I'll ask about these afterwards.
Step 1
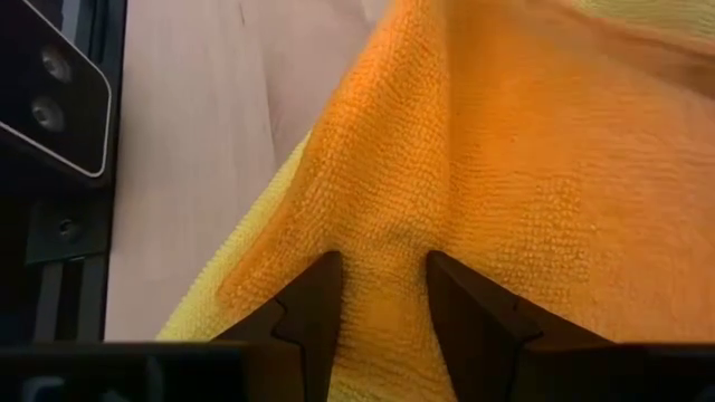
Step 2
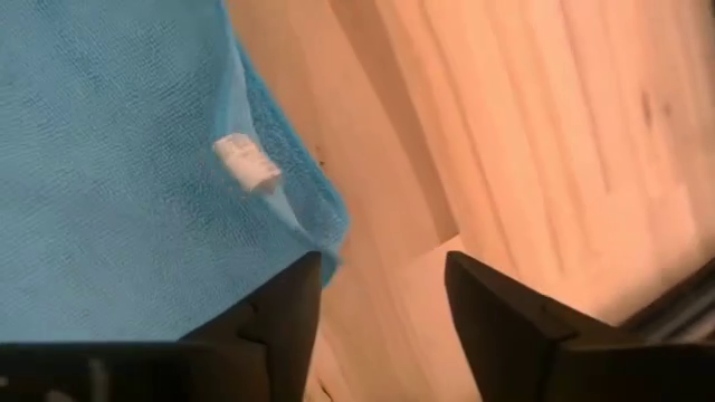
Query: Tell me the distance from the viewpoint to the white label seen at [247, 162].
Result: Around 0.16 metres
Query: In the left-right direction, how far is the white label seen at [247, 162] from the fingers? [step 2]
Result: 0.06 metres left
